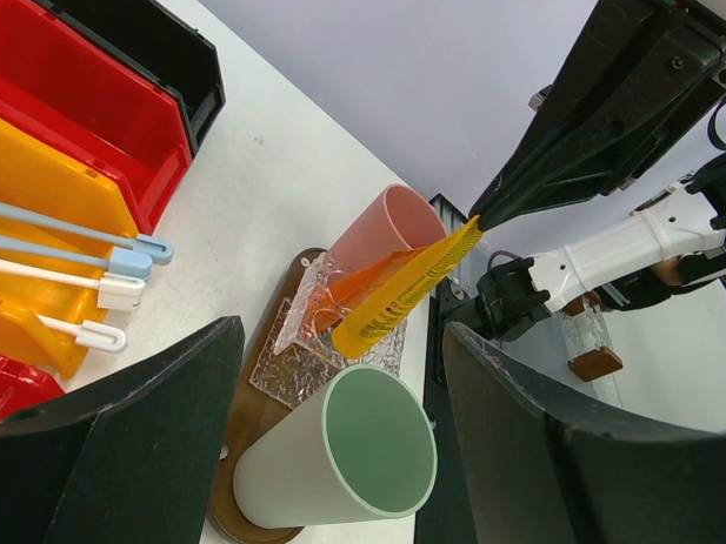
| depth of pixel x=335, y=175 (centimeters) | 67.3 |
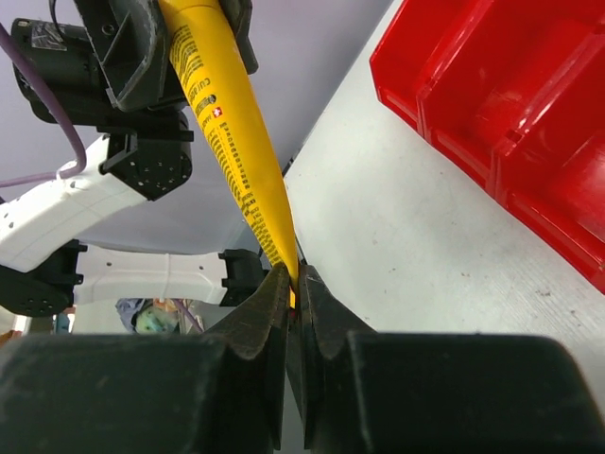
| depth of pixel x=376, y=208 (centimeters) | 53.1 |
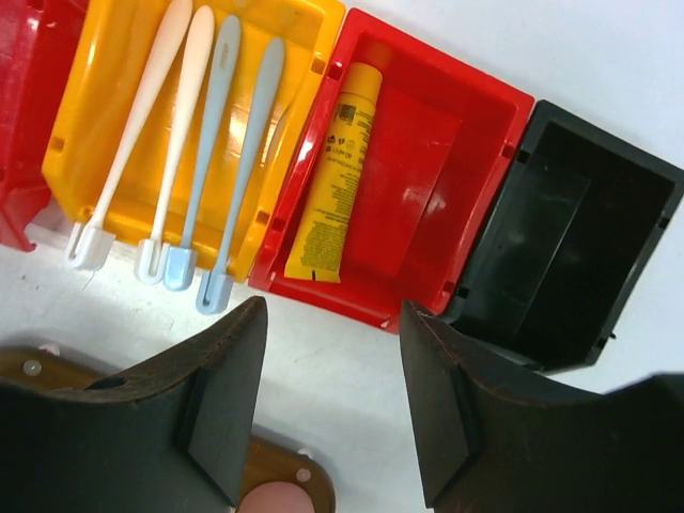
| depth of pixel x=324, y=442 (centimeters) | 36.7 |
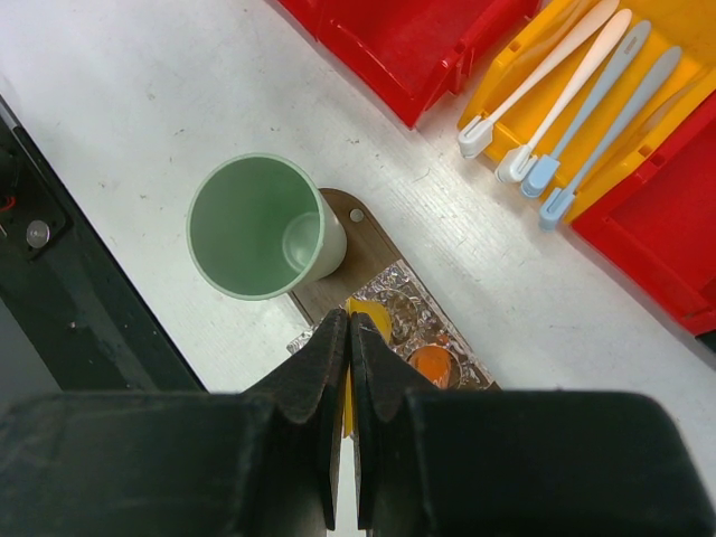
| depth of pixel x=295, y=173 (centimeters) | 26.1 |
